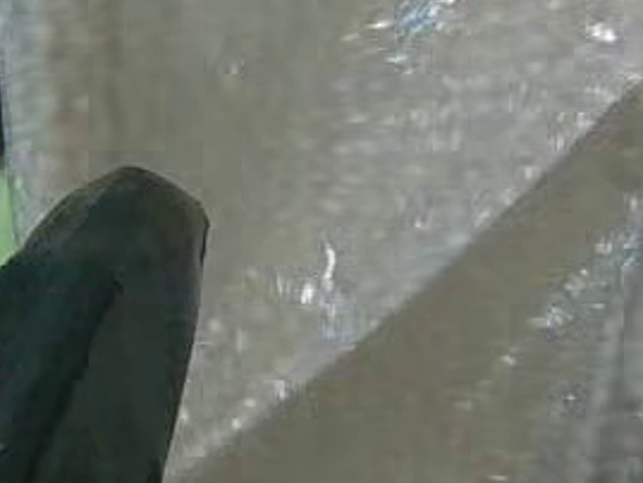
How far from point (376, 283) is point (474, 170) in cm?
3.9

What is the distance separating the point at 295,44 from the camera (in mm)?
241

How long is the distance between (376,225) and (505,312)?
10.4cm

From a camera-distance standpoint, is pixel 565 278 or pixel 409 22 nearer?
pixel 409 22

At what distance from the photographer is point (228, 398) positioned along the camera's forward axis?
0.275m

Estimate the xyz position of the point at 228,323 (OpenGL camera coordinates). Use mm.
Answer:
(-26, -23, -275)

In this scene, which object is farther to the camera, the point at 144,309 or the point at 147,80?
the point at 147,80

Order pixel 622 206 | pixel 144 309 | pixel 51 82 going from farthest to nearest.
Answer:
pixel 622 206 > pixel 51 82 > pixel 144 309

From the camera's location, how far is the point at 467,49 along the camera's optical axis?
0.245 metres

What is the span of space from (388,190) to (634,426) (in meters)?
0.194

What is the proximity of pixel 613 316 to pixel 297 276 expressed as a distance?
152mm

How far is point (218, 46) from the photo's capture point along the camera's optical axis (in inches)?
9.37

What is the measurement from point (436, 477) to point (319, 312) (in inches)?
5.58

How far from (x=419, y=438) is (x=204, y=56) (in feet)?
0.601

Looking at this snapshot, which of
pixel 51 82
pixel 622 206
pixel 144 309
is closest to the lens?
pixel 144 309

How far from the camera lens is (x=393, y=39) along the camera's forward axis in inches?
9.65

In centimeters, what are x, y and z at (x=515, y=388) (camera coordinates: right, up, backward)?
(7.4, -5.6, -36.5)

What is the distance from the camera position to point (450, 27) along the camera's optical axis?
244 millimetres

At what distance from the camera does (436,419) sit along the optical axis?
1.177 ft

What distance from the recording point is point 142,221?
0.086m

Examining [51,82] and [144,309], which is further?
[51,82]

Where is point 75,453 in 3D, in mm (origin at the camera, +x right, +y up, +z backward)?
(-16, -14, -66)

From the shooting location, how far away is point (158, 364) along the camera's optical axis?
0.283ft
